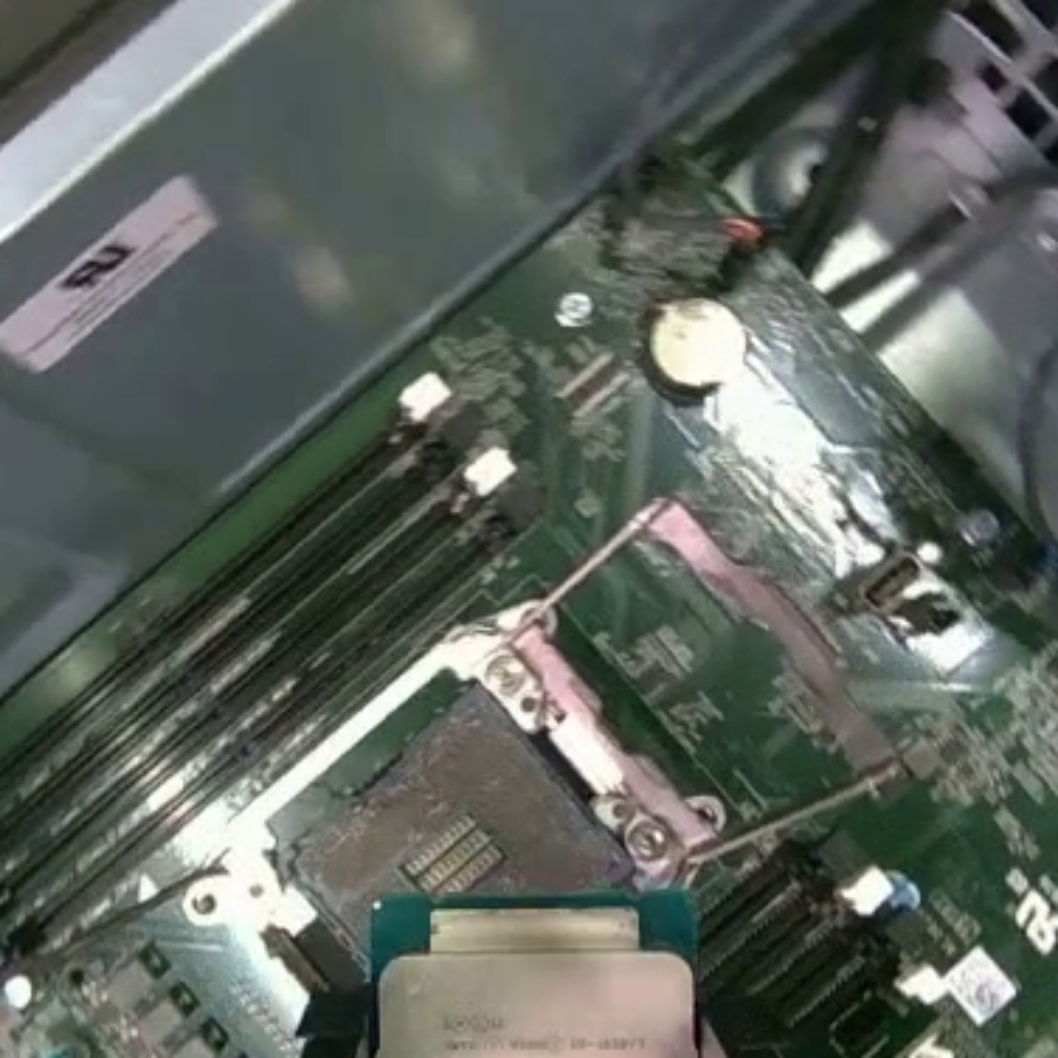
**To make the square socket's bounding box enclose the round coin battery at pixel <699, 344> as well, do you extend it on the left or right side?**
Right.

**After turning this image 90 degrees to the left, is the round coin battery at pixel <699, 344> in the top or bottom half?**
Top.

